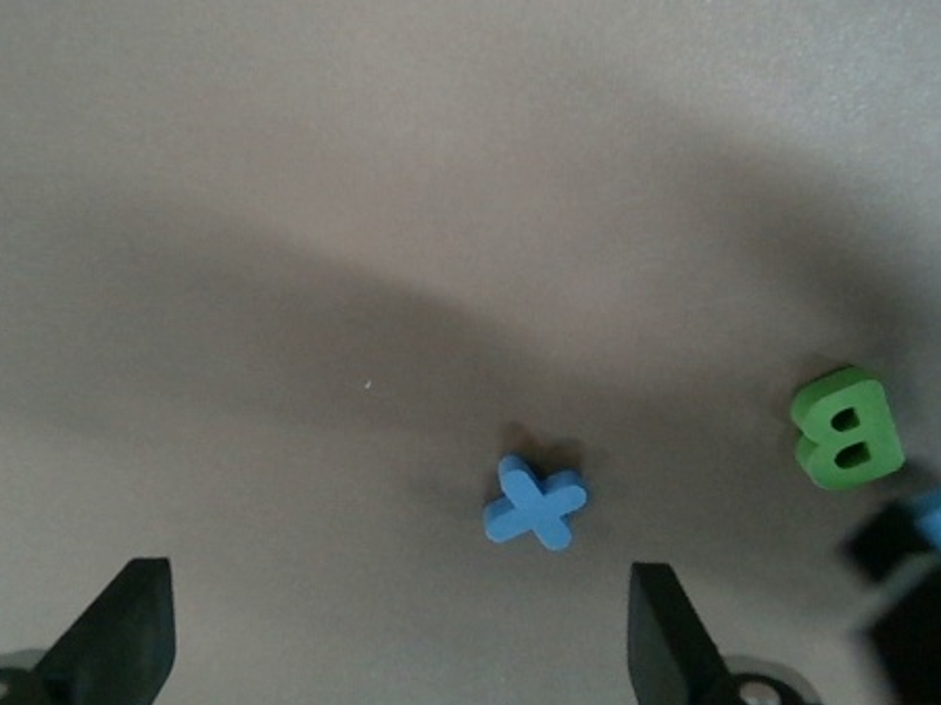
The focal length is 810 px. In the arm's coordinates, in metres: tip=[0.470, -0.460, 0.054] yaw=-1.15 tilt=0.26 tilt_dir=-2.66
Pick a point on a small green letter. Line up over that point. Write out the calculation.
Small green letter: at (850, 447)
Going straight down, the gripper lands at: (409, 453)
Offset right in the picture ~ 0.122 m
Offset up in the picture ~ 0.000 m
Picture right, in the arm's axes = (cos(yaw), sin(yaw)) = (cos(-1.15), sin(-1.15)) = (0.408, -0.913)
Picture up, in the arm's axes = (-sin(yaw), cos(yaw)) = (0.913, 0.408)
Move = offset right * picture right + offset up * picture up = 0.122 * (0.408, -0.913) + 0.000 * (0.913, 0.408) = (0.050, -0.111) m
New position = tip + move = (0.470, -0.460) + (0.050, -0.111) = (0.520, -0.571) m
Length of the move = sqrt(0.050**2 + (-0.111)**2) = 0.122 m
Lined up before moving (within 0.02 m)? 0.122 >= 0.02, so no
